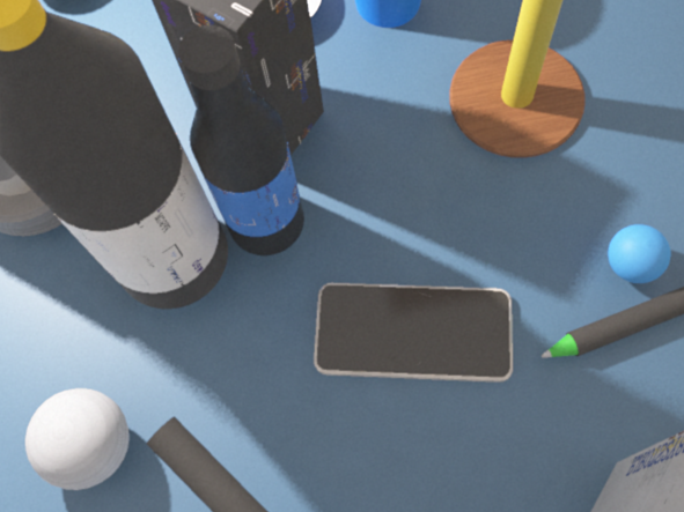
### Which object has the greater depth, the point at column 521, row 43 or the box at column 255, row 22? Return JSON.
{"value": "point at column 521, row 43"}

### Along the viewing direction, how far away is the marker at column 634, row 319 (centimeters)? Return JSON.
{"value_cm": 59.2}

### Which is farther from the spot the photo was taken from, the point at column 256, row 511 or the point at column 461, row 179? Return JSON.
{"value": "point at column 461, row 179"}

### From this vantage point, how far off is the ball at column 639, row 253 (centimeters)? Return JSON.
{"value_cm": 58.6}

